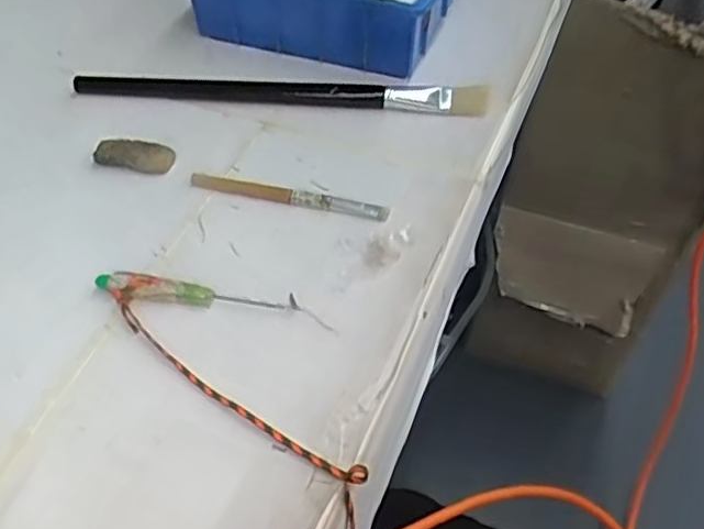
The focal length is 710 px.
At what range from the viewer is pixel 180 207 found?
0.45 m

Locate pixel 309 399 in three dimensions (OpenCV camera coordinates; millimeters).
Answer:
(-21, 67, 353)

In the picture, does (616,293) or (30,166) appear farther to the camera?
(616,293)

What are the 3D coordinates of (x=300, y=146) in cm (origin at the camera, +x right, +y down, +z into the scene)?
(-3.6, -8.1, 48.9)

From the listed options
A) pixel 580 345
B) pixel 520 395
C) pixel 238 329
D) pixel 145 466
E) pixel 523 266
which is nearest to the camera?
pixel 145 466

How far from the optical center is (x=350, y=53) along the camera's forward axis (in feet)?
1.75

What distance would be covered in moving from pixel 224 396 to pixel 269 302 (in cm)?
6.1

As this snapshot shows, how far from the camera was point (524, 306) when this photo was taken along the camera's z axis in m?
1.07

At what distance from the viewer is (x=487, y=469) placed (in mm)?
1394

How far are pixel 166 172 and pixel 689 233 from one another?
71.9cm

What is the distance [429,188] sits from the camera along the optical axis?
48.5cm

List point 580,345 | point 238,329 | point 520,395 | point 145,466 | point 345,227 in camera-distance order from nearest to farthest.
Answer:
point 145,466
point 238,329
point 345,227
point 580,345
point 520,395

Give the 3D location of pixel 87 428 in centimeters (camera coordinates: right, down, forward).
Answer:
(-13.2, 8.2, 35.0)

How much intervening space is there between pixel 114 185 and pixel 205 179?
0.203 feet

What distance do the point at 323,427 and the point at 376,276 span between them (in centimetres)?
10.1

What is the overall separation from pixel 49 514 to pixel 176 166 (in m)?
0.23

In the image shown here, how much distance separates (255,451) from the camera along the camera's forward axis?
1.115ft

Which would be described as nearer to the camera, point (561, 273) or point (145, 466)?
point (145, 466)

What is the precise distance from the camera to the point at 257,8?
0.54 metres

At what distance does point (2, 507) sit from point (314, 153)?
28.4cm

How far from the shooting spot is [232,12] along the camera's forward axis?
550mm

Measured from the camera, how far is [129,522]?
32.2 centimetres

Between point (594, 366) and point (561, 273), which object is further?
point (594, 366)
